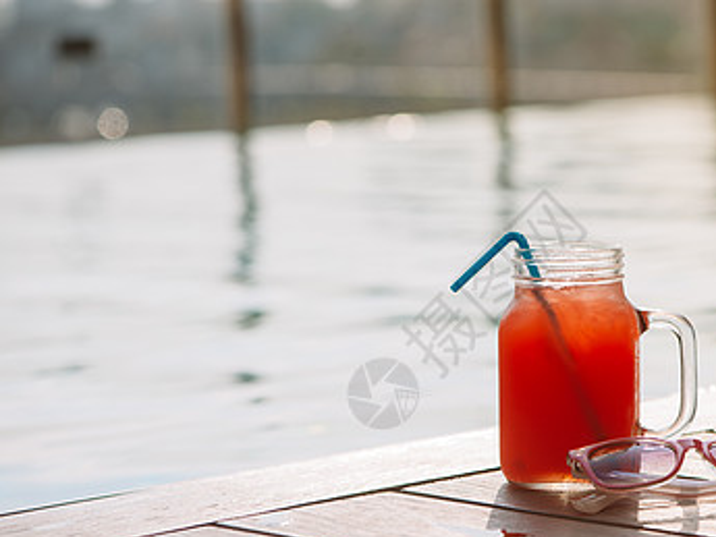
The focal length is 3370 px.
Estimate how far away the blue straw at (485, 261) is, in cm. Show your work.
Edge pixels: (449, 288), (539, 273)
Physical span: about 5.1 cm
Apparent span = sqrt((539 - 449)^2 + (288 - 273)^2) = 91 px
Distance = focal length * physical span / apparent span = 3370 * 5.1 / 91 = 188.9 cm
